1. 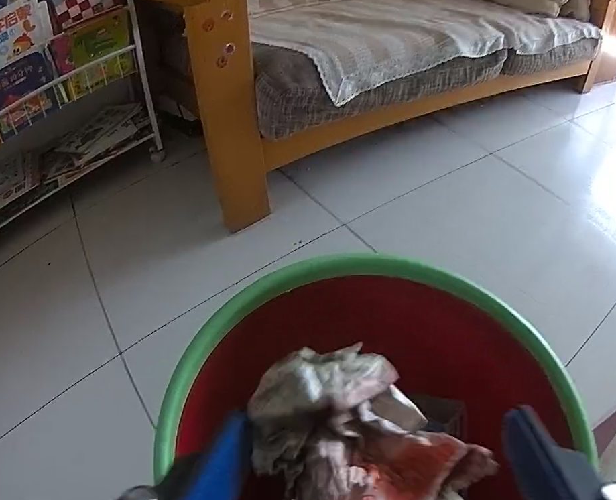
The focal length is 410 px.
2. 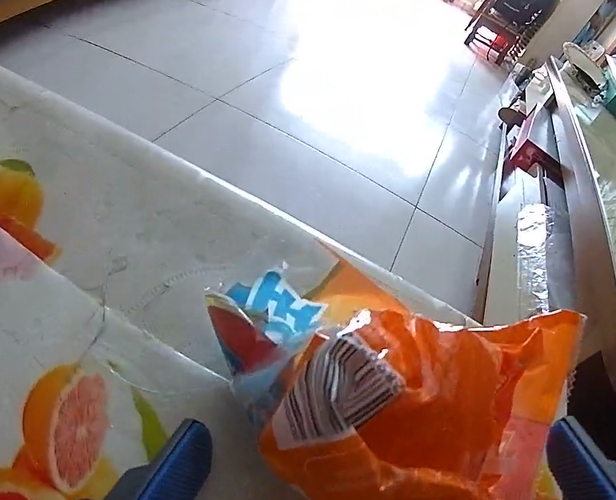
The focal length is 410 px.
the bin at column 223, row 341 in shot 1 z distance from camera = 9 inches
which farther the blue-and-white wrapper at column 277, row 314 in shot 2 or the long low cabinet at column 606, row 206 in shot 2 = the long low cabinet
